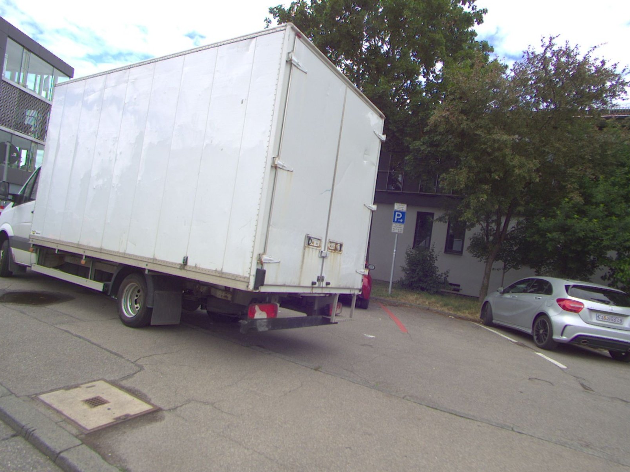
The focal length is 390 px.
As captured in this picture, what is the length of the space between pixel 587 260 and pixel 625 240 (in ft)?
4.07

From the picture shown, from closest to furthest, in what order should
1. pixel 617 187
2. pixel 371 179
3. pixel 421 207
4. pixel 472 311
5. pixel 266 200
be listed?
pixel 266 200 < pixel 371 179 < pixel 617 187 < pixel 472 311 < pixel 421 207

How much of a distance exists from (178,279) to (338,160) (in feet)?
8.00

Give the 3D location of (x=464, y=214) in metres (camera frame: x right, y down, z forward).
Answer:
(4.34, -0.60, 11.13)

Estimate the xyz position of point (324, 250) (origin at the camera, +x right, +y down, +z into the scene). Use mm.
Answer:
(112, 165, 4653)

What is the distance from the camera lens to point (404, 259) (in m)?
18.7

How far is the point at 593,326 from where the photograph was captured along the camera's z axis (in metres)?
6.80

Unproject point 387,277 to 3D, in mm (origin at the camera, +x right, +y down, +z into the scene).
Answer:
(3595, 1999, 19057)

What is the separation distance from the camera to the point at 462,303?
13.3m

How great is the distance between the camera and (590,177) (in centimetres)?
1001

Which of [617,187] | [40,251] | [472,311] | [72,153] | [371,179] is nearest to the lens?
[371,179]

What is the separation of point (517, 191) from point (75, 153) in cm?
1036

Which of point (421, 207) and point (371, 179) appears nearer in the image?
point (371, 179)

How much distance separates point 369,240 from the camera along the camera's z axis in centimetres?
566

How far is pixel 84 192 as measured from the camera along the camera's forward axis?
5721 millimetres

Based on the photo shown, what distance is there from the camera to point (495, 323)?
382 inches

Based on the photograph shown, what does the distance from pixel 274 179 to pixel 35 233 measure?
486 centimetres

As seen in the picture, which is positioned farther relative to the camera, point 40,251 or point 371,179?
point 40,251

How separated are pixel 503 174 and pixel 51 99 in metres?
10.0

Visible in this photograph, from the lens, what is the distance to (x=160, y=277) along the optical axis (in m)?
4.91

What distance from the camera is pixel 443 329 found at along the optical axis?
8.26 metres

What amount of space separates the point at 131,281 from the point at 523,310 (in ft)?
25.3

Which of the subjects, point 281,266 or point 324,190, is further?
point 324,190
